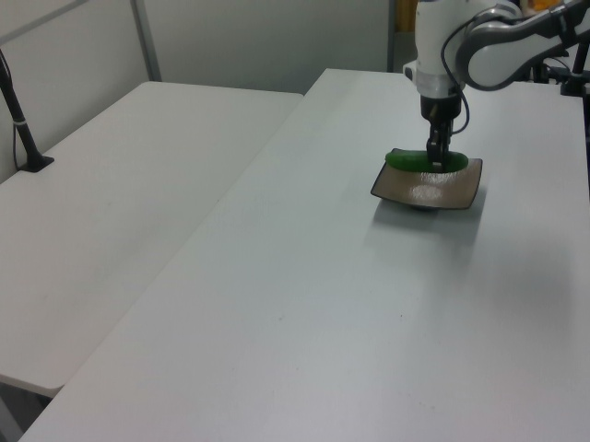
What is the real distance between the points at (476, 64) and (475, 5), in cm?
12.5
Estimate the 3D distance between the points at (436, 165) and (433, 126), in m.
0.10
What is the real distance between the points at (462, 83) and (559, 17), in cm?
22.4
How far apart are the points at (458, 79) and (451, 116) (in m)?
0.08
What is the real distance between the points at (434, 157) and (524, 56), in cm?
29.2
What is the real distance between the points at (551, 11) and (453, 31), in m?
0.16
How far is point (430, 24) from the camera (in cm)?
93.5
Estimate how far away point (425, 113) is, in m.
1.07
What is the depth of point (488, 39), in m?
0.85
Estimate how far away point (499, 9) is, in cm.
91.4
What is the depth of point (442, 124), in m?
1.06
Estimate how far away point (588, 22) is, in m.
0.81
